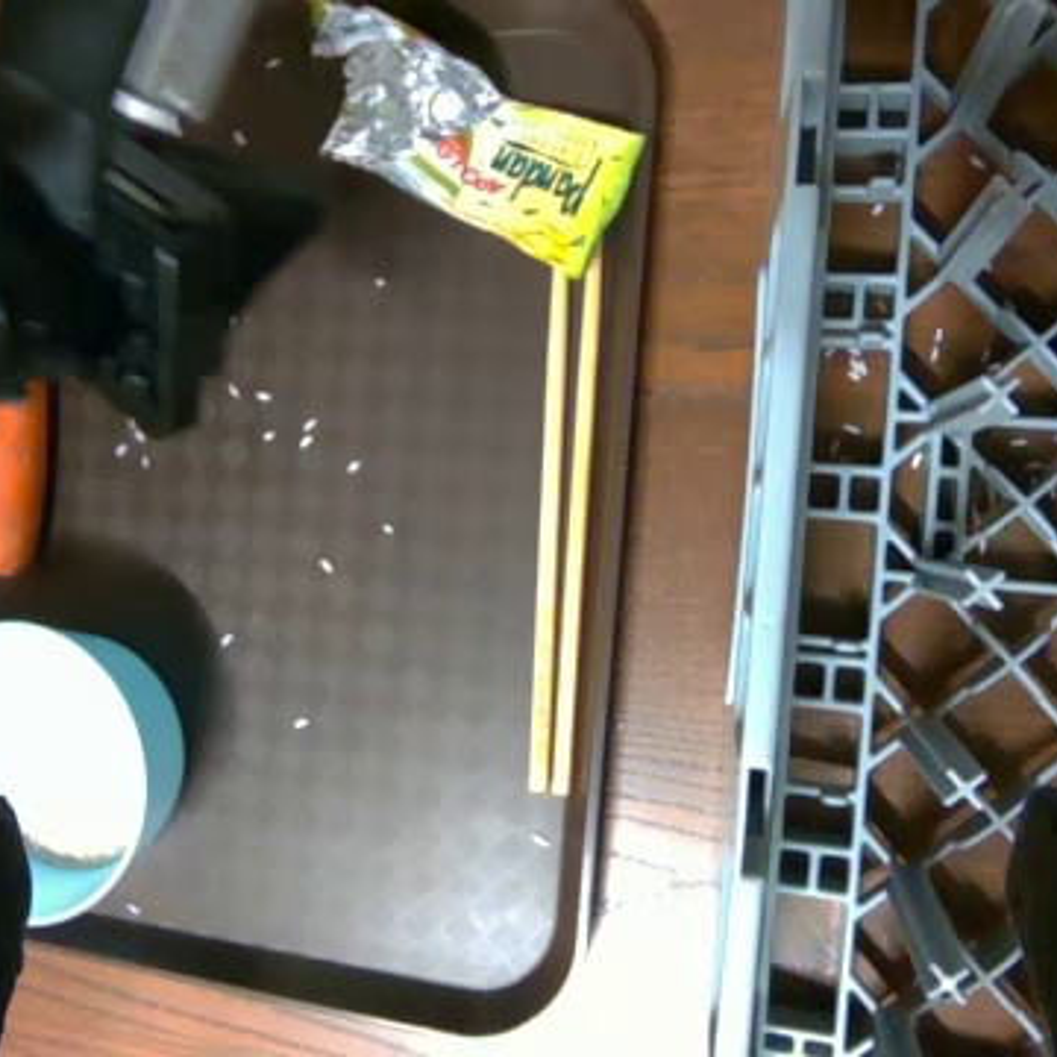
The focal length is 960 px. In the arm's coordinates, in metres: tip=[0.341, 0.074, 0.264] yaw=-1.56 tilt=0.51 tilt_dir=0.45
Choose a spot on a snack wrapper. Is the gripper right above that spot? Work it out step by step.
Snack wrapper: at (512, 162)
Where the gripper would land: (695, 637)
Error right in the picture ≈ -0.067 m
Error up in the picture ≈ 0.181 m
Picture right, in the arm's axes = (cos(yaw), sin(yaw)) = (cos(-1.56), sin(-1.56)) = (0.011, -1.000)
Picture up, in the arm's axes = (-sin(yaw), cos(yaw)) = (1.000, 0.011)
Move = error right * picture right + error up * picture up = -0.067 * (0.011, -1.000) + 0.181 * (1.000, 0.011) = (0.180, 0.069) m
Goal = tip + move = (0.341, 0.074) + (0.180, 0.069) = (0.521, 0.143) m
Length of the move = sqrt(0.180^2 + 0.069^2) = 0.193 m
Lined up (within 0.02 m)? 0.193 >= 0.02, so no
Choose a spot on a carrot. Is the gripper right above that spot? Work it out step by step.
Carrot: at (16, 438)
Where the gripper would land: (695, 637)
Error right in the picture ≈ -0.284 m
Error up in the picture ≈ 0.080 m
Picture right, in the arm's axes = (cos(yaw), sin(yaw)) = (cos(-1.56), sin(-1.56)) = (0.011, -1.000)
Picture up, in the arm's axes = (-sin(yaw), cos(yaw)) = (1.000, 0.011)
Move = error right * picture right + error up * picture up = -0.284 * (0.011, -1.000) + 0.080 * (1.000, 0.011) = (0.077, 0.285) m
Goal = tip + move = (0.341, 0.074) + (0.077, 0.285) = (0.418, 0.359) m
Length of the move = sqrt(0.077^2 + 0.285^2) = 0.295 m
Lined up (within 0.02 m)? 0.295 >= 0.02, so no
